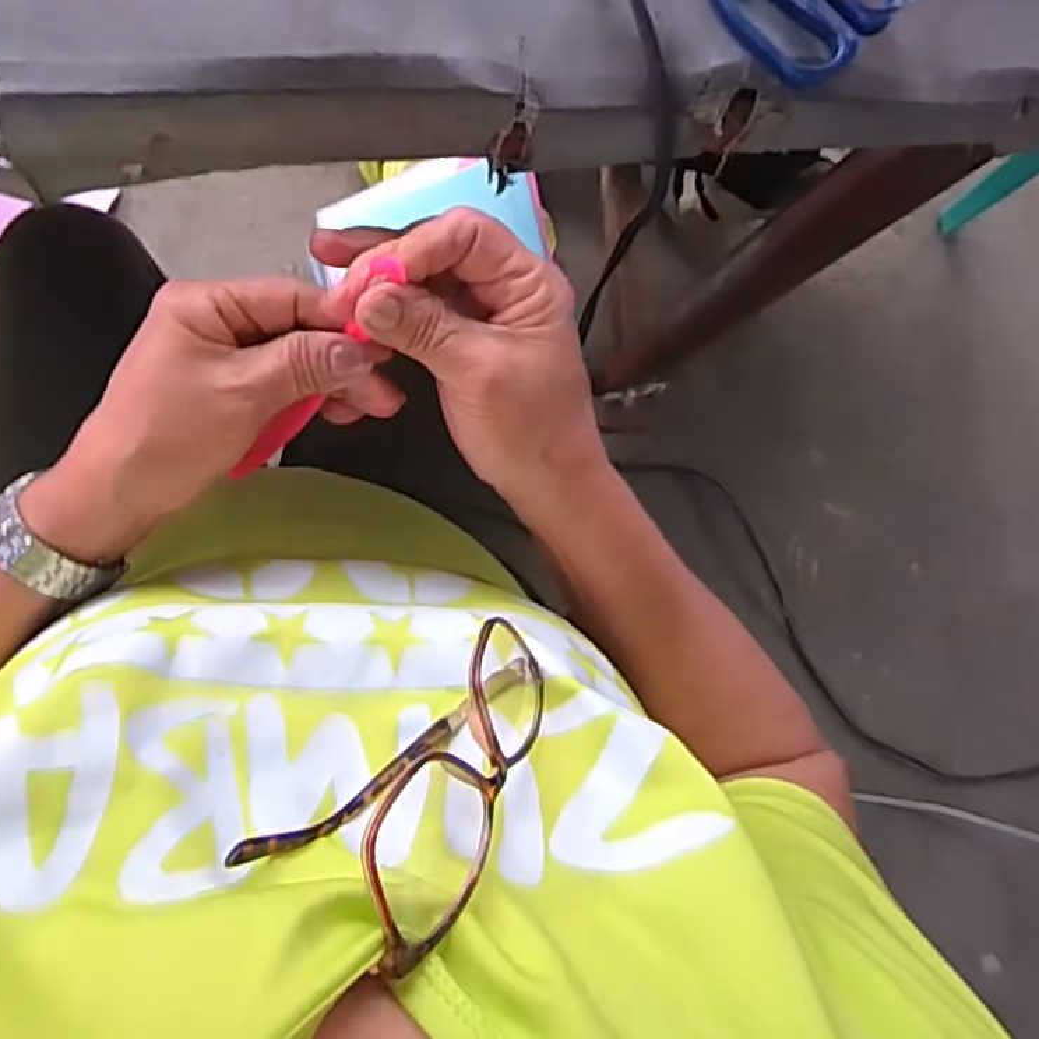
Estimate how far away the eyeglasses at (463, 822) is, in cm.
27.7
